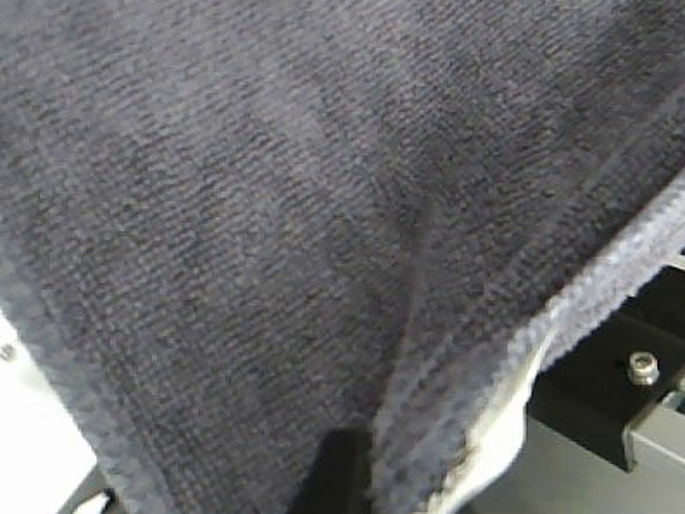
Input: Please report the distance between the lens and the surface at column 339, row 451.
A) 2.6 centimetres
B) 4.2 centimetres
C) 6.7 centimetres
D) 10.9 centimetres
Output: D)
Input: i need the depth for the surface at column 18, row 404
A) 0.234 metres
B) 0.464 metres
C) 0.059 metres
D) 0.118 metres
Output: B)
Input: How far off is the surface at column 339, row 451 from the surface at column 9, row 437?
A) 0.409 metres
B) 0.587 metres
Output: A)
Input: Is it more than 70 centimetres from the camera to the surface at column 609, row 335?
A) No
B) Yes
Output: A)
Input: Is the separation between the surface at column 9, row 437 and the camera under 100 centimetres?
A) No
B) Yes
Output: B)
